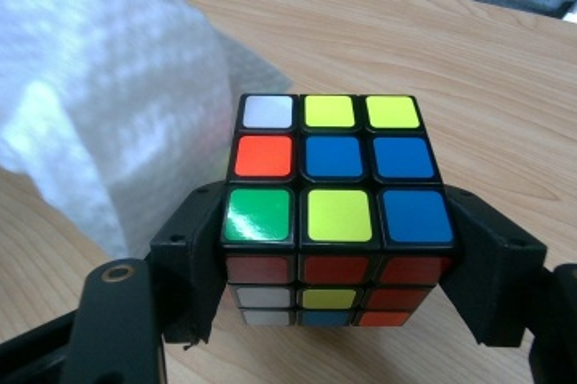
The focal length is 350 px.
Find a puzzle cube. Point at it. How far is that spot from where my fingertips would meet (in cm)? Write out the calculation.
Where the fingertips would meet: at (321, 212), depth ≈ 11.2 cm
Puzzle cube: at (338, 240), depth ≈ 6.9 cm
Forward = object depth - fingertip depth = 6.9 - 11.2 = -4.3 cm
Right of the fingertips ≈ 0.0 cm
Down from the fingertips ≈ 0.3 cm
Straight-line distance = √(forward² + right² + down²) = √((-4.3)² + 0.0² + 0.3²) = 4.3 cm
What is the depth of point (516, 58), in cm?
25.6
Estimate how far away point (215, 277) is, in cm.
7.5
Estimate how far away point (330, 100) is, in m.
0.096
